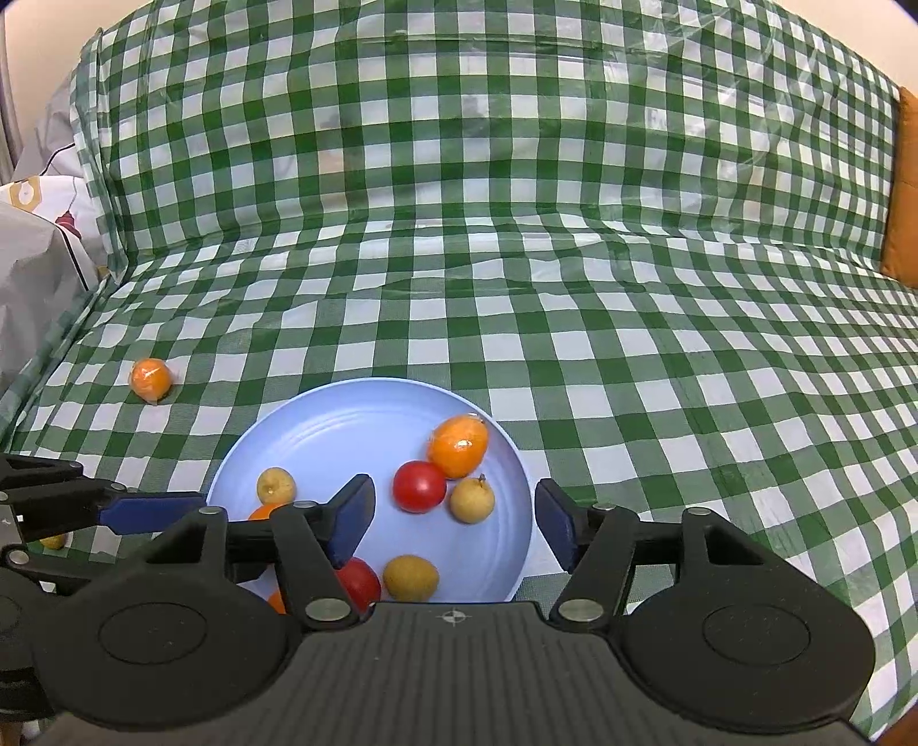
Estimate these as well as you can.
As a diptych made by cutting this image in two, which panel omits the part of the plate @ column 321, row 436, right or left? Right.
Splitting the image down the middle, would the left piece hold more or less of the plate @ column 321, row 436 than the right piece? More.
